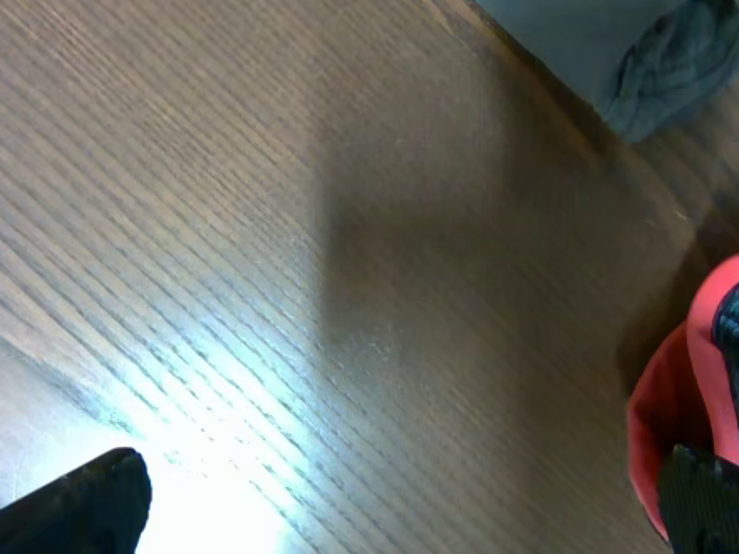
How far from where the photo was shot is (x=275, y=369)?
201 millimetres

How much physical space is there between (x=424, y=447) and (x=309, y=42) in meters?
0.156

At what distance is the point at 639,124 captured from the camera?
6.93 inches

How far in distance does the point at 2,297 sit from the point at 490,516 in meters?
0.194

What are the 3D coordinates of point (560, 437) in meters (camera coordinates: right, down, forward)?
(0.074, 0.062, 0.204)

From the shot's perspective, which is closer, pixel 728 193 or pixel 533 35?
pixel 533 35

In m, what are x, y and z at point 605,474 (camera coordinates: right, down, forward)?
(0.092, 0.077, 0.205)

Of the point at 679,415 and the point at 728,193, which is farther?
the point at 728,193

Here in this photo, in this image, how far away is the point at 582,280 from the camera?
0.204 meters

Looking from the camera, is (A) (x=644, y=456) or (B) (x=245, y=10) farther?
(B) (x=245, y=10)

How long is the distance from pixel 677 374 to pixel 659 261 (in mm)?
45

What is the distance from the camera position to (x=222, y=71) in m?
0.200

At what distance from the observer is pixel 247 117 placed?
201mm

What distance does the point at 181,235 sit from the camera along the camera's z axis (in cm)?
20.0

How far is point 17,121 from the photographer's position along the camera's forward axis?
19.9cm

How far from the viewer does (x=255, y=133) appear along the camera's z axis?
20.1cm

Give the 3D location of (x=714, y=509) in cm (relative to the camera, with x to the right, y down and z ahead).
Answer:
(5.2, 3.5, 7.8)

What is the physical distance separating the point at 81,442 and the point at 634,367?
20.7 cm

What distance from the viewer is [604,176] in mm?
204

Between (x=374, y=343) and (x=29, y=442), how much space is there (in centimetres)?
12.7

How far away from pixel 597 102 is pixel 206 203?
0.139m
